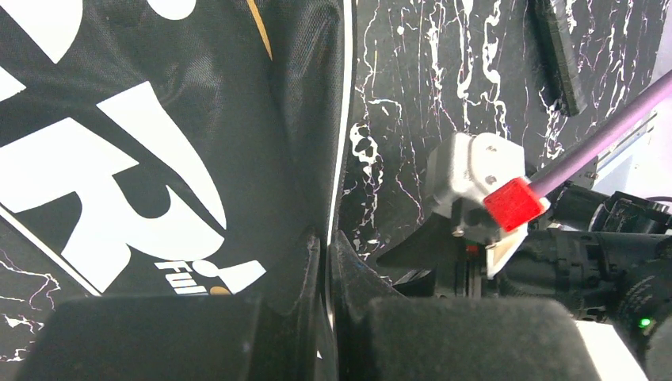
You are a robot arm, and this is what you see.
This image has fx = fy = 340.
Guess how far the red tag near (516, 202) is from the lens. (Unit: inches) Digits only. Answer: 5.9
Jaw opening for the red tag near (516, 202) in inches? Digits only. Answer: 0.8
